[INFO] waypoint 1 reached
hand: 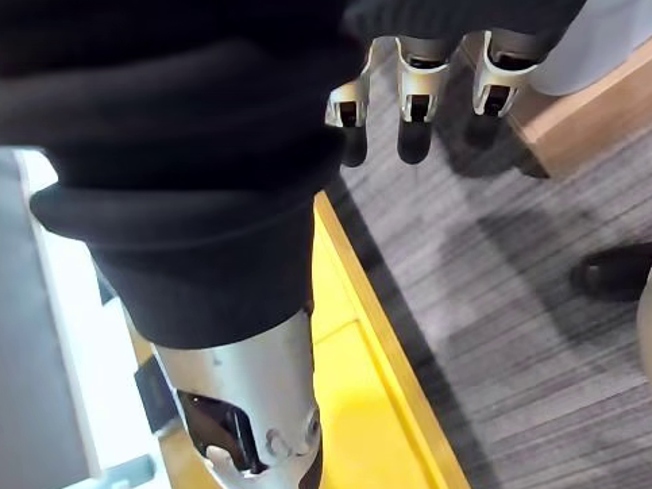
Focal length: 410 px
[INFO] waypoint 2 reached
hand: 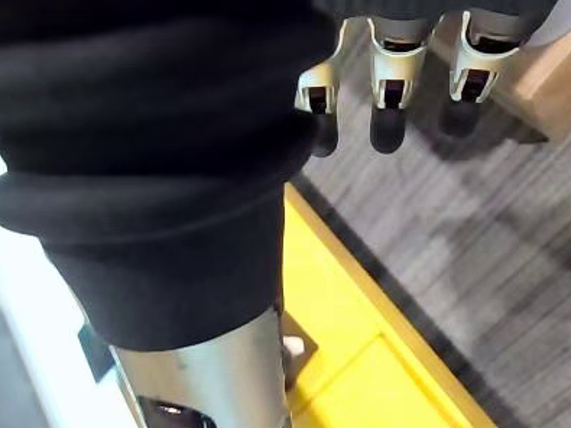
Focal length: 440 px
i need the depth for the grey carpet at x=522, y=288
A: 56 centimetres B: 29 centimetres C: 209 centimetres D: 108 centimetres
A

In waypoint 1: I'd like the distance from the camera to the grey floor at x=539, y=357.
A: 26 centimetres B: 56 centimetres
B

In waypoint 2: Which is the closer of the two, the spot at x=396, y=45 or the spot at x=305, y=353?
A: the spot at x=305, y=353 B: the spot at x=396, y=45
B

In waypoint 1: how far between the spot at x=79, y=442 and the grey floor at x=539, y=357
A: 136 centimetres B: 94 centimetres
B

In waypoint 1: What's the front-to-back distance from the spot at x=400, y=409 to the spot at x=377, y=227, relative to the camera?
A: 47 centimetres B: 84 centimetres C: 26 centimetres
C

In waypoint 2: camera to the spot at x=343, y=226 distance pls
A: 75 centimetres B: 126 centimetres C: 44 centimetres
A

